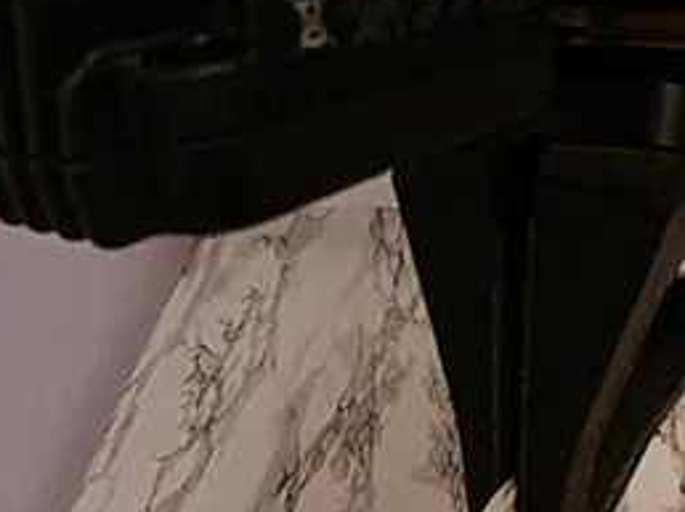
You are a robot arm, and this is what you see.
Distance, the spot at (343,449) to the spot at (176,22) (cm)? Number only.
43.9
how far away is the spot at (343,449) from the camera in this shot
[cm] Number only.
48.7
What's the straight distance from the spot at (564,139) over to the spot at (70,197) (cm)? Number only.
7.3
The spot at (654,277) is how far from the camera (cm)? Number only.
11.5
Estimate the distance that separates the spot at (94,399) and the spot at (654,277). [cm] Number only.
59.6
